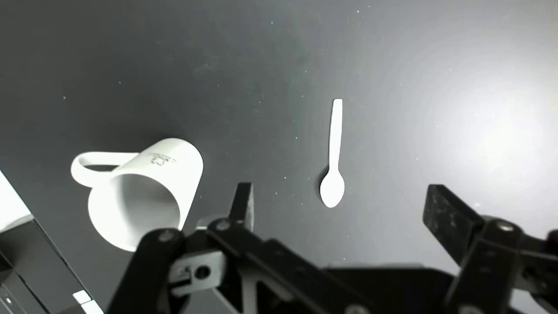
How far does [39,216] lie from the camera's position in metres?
0.432

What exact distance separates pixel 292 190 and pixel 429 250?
0.223 meters

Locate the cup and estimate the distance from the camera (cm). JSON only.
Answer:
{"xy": [183, 170], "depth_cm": 32.5}

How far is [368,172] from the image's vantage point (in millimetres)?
419

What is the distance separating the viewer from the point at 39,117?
1.261ft

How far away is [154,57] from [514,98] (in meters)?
0.431

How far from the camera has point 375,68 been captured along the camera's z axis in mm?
374

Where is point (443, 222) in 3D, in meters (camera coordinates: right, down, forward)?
(0.072, 0.028, 0.142)

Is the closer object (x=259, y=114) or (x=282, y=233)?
(x=259, y=114)

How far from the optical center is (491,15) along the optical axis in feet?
1.174

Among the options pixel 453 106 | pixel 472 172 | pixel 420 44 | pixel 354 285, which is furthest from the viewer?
pixel 472 172

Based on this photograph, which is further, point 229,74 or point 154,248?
point 229,74

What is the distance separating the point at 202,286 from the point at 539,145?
472 mm

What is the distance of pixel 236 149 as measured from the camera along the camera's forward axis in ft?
1.326

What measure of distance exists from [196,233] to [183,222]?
0.193 metres

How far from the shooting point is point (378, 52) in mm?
368

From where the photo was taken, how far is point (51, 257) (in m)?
0.608

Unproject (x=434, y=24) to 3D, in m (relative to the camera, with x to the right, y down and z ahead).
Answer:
(0.173, -0.151, 0.360)
